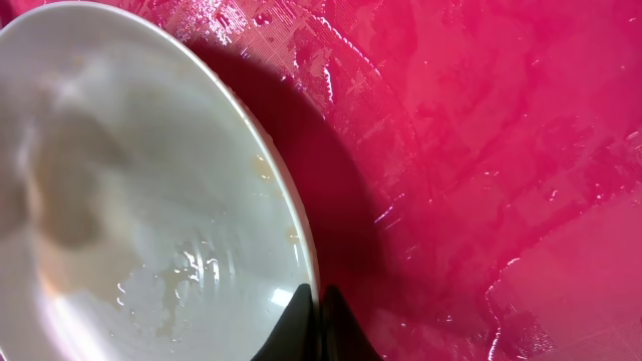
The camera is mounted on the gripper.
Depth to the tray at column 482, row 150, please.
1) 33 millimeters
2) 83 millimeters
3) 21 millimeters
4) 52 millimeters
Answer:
2)
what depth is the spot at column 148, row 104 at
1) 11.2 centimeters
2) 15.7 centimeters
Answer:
1)
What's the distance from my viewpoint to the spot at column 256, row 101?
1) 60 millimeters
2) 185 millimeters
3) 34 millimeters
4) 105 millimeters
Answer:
4)
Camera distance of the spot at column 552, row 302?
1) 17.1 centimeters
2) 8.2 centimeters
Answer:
2)
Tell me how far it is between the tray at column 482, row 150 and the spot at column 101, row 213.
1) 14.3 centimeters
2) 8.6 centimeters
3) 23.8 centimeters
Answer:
1)
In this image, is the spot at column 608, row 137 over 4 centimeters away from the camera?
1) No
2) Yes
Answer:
2)
